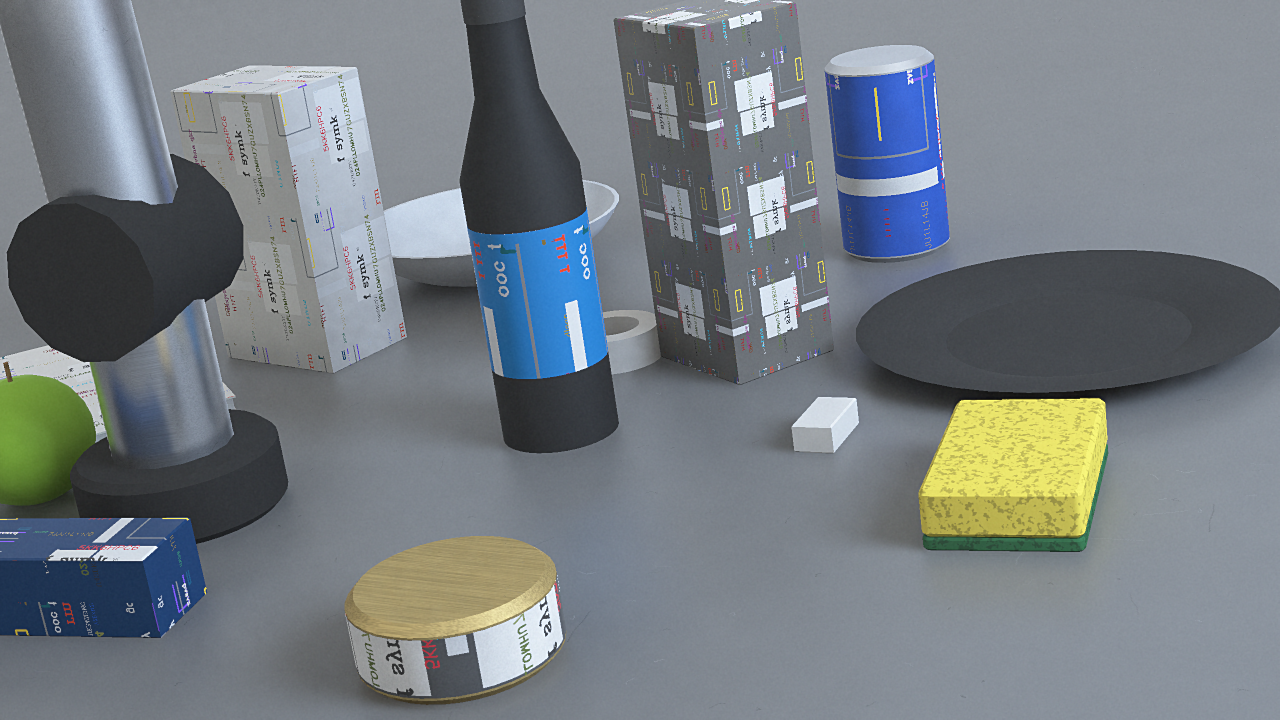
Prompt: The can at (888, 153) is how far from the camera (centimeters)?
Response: 118.5

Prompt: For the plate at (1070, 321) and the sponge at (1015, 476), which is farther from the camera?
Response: plate

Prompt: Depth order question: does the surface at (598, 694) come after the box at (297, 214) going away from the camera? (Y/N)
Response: N

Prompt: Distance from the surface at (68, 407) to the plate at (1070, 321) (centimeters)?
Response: 52.4

